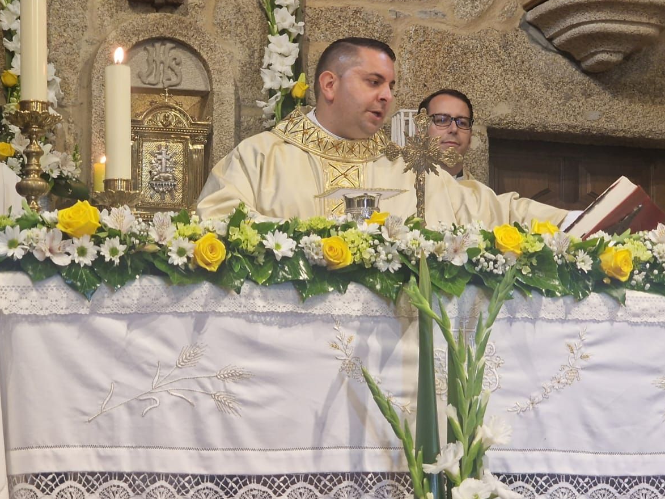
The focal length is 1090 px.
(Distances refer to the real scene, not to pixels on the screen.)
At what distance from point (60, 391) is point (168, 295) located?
0.31 m

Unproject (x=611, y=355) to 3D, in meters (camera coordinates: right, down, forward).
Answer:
(0.66, 0.25, 2.59)

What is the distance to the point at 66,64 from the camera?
494 cm

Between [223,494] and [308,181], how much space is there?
1.71 meters

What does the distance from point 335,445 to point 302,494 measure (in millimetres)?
131

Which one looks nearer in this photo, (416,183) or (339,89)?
(416,183)

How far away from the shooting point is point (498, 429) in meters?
2.27

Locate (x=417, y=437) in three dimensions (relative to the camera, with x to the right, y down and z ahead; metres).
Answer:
(0.19, 0.41, 2.37)

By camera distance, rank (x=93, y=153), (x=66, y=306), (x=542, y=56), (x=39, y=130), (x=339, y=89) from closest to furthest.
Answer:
1. (x=66, y=306)
2. (x=39, y=130)
3. (x=339, y=89)
4. (x=93, y=153)
5. (x=542, y=56)

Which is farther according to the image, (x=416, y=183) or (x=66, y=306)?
(x=416, y=183)

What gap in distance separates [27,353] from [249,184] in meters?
1.54

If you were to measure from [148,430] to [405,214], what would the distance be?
173 centimetres

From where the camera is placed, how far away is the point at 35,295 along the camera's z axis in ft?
7.58

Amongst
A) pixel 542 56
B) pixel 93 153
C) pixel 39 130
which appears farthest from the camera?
pixel 542 56

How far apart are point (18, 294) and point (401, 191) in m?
1.04

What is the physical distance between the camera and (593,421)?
2.54 m

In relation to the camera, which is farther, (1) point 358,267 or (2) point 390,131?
(2) point 390,131

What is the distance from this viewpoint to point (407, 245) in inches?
97.1

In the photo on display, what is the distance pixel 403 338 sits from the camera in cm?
249

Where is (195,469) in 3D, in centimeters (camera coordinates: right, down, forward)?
(-29, 47, 231)

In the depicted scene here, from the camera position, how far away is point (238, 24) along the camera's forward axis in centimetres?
523

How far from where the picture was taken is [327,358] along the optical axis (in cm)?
243

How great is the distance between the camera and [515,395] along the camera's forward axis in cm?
251
